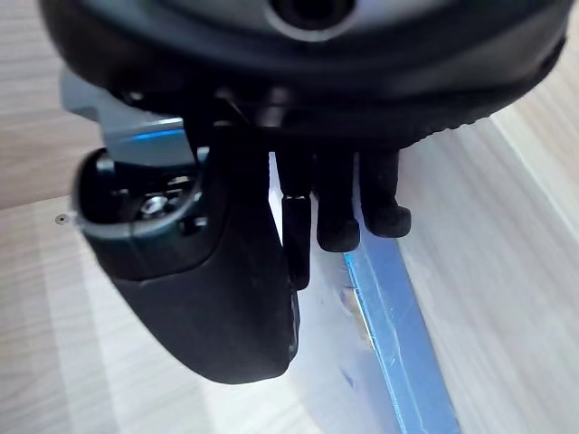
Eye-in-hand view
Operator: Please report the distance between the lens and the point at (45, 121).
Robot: around 0.273 m
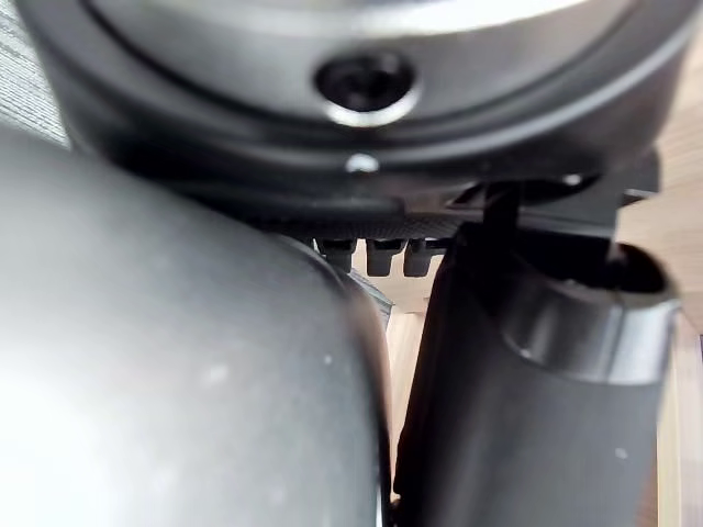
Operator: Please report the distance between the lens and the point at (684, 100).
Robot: around 0.208 m
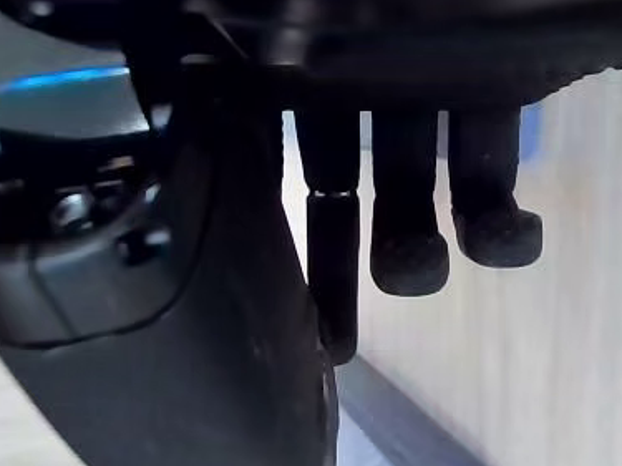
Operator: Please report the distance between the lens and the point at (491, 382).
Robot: around 0.216 m
